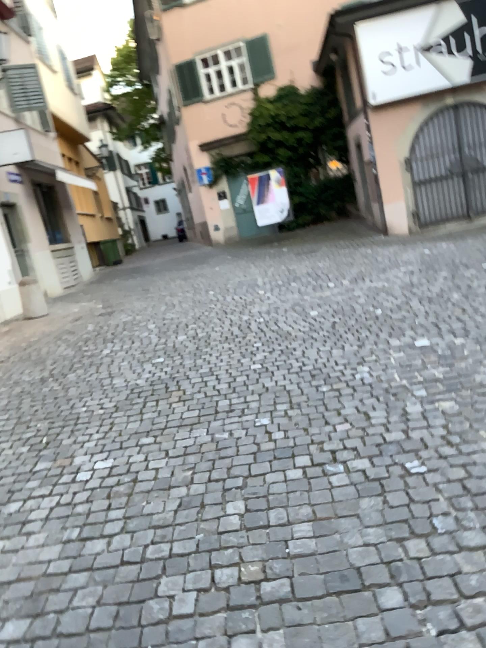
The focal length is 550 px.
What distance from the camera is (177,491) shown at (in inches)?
107

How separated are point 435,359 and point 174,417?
1886 millimetres

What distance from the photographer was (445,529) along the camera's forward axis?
208cm

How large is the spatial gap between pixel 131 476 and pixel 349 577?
1425 mm

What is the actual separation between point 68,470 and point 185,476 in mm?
771

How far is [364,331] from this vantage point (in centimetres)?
486

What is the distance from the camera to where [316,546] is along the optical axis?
2111 millimetres

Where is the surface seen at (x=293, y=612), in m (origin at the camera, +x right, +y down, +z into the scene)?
(0.17, 0.98, 1.81)

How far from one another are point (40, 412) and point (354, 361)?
2458 mm

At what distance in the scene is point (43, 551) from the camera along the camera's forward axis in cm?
241

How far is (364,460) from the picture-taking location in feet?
8.79

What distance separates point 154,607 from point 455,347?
9.81 ft

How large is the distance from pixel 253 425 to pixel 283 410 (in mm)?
252

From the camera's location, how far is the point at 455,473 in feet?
7.91

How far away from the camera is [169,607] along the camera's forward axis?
194cm

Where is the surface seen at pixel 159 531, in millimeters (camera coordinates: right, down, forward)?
(-362, 944, 2398)

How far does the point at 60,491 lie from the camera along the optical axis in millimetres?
2934

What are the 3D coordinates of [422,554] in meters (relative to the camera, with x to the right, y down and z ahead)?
(0.65, 0.86, 1.97)
